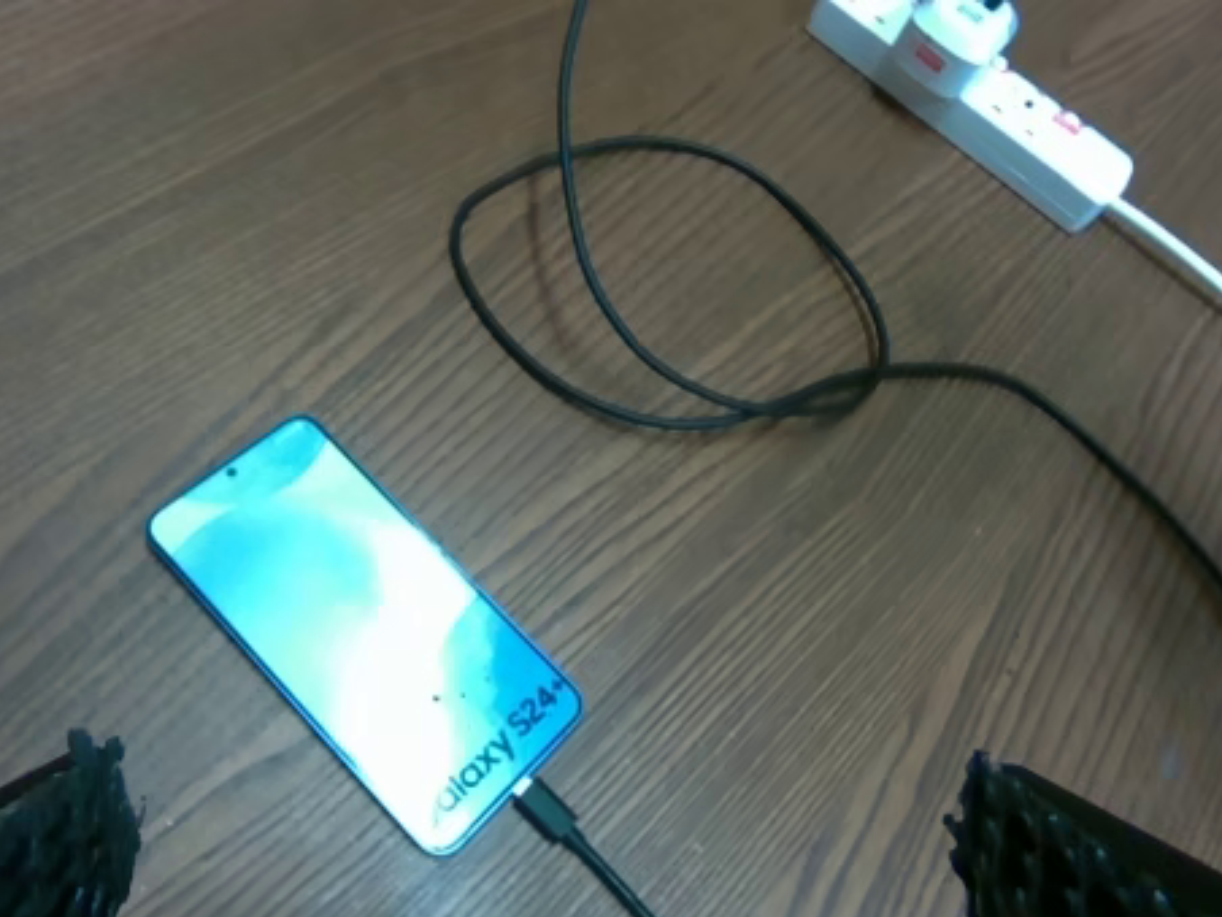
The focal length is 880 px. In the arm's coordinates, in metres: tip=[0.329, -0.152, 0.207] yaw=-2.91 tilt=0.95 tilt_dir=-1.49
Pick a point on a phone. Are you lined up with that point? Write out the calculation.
Phone: pixel (428, 691)
Spot straight below the gripper: (416, 892)
Error right in the picture ≈ -0.001 m
Error up in the picture ≈ 0.064 m
Picture right, in the arm's axes = (cos(yaw), sin(yaw)) = (cos(-2.91), sin(-2.91)) = (-0.973, -0.230)
Picture up, in the arm's axes = (-sin(yaw), cos(yaw)) = (0.230, -0.973)
Move = error right × picture right + error up × picture up = -0.001 × (-0.973, -0.230) + 0.064 × (0.230, -0.973) = (0.016, -0.062) m
Target = tip + move = (0.329, -0.152) + (0.016, -0.062) = (0.345, -0.214) m
Distance to move = √(0.016² + (-0.062)²) = 0.064 m
Lined up (within 0.02 m)? 0.064 ≥ 0.02, so no
